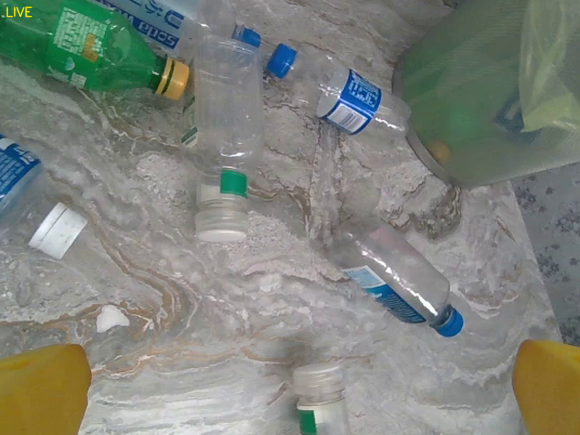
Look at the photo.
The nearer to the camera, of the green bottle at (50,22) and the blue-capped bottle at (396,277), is the green bottle.
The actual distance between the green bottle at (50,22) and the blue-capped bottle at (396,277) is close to 32.9cm.
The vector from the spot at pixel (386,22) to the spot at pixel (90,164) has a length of 43.3cm.
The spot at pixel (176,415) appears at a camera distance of 31.0cm.
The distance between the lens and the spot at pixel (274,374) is 35.8cm.
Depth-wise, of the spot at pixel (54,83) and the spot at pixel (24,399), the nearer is the spot at pixel (24,399).
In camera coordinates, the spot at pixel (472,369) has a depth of 49.2cm.
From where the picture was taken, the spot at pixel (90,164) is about 31.8cm away.
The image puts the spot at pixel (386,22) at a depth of 56.2cm.
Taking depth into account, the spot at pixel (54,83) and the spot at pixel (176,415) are 26.3cm apart.
